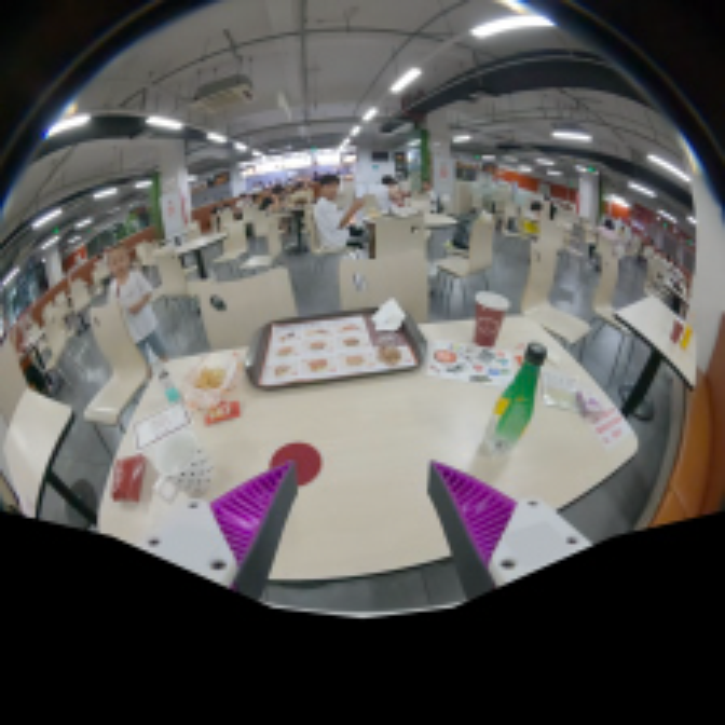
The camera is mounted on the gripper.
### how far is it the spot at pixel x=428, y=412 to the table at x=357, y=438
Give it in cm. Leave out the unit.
14.6

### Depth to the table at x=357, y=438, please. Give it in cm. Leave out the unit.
48.5

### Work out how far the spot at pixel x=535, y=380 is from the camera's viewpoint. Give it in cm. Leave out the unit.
33.5

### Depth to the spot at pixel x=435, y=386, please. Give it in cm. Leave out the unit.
58.4

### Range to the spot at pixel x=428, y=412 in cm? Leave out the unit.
52.5

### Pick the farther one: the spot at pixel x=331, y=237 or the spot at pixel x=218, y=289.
spot at pixel x=331, y=237

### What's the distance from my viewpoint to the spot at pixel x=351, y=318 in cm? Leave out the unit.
81.7

